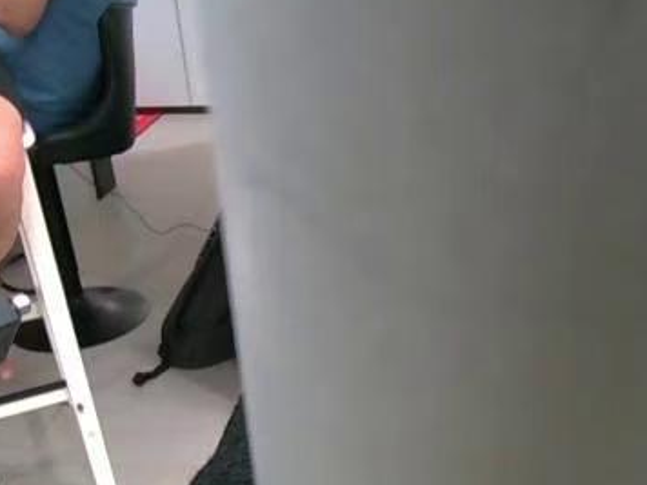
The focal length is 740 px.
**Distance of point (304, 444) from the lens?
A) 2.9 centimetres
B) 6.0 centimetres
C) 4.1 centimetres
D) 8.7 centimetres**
B) 6.0 centimetres

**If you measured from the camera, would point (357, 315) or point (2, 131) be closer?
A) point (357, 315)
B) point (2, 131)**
A) point (357, 315)

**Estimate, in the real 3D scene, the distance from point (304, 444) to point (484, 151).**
2.9 centimetres.

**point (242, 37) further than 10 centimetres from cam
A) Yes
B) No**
B) No

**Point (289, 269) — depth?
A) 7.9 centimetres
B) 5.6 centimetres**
B) 5.6 centimetres

